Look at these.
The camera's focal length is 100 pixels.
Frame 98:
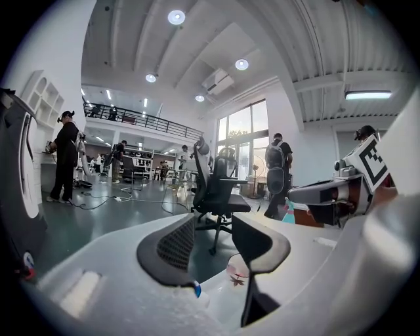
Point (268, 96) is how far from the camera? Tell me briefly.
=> The depth is 348 centimeters.
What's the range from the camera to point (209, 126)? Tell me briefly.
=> That's 644 centimeters.
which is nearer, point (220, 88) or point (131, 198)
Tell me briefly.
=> The closer one is point (131, 198).
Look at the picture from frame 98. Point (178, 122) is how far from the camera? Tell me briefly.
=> 571 centimeters, roughly.
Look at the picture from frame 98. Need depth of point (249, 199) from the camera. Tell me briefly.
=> 289 centimeters from the camera.
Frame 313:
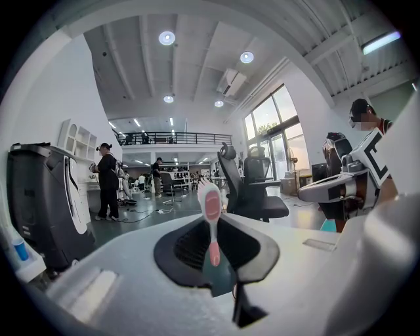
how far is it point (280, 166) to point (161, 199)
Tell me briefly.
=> approx 495 centimeters
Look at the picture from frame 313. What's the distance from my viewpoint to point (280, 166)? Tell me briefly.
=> It's 386 centimeters away.
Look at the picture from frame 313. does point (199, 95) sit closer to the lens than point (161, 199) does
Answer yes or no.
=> No
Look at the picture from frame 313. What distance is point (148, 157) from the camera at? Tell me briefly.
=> 541 centimeters.
